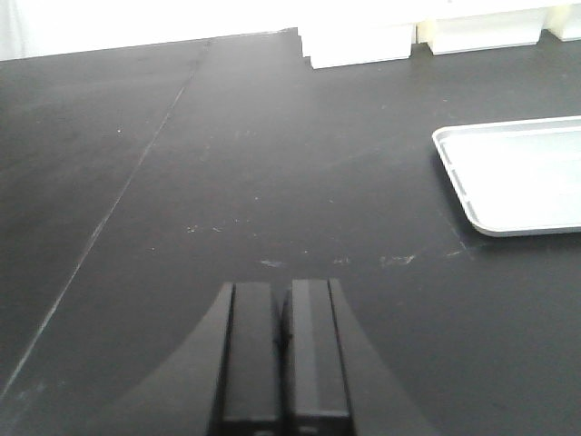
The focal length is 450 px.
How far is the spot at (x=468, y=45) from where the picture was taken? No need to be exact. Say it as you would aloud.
five hundred sixty-nine millimetres

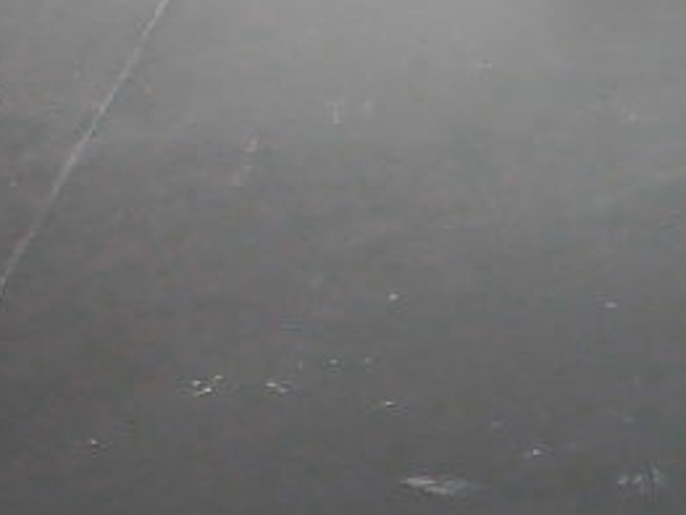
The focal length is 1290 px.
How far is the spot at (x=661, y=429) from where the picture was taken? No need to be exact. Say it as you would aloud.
three hundred thirteen millimetres

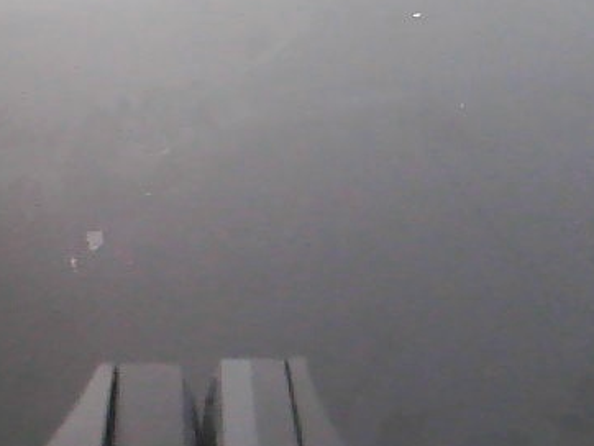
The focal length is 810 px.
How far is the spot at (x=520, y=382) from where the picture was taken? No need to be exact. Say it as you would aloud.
two hundred eighty-six millimetres

